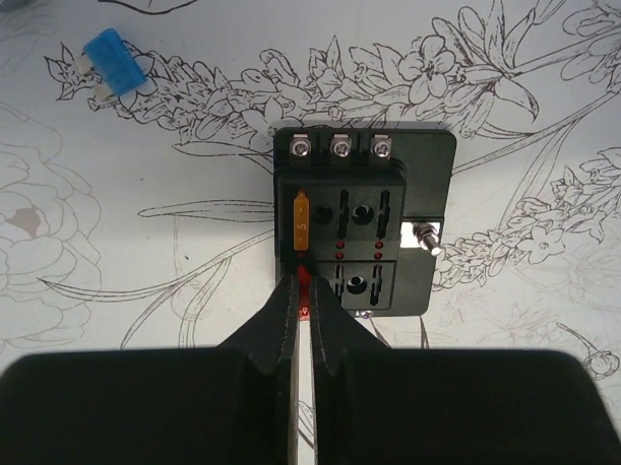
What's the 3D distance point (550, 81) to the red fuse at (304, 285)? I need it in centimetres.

I'd say 12.2 cm.

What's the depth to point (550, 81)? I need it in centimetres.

Approximately 15.1 cm.

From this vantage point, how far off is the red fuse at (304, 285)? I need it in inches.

About 5.1 in.

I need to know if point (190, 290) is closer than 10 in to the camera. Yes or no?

yes

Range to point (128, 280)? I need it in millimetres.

About 175 mm from the camera.

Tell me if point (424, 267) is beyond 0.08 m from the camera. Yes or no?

yes

